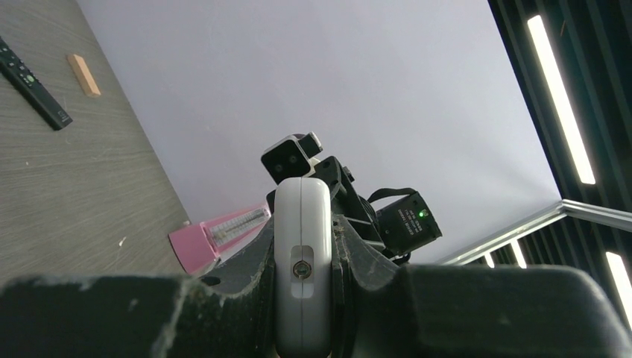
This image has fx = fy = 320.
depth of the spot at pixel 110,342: 1.2 in.
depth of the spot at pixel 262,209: 26.7 in.
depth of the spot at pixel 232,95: 31.2 in.
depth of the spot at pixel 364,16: 31.4 in.
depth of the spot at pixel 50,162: 16.6 in.
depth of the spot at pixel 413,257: 34.6 in.
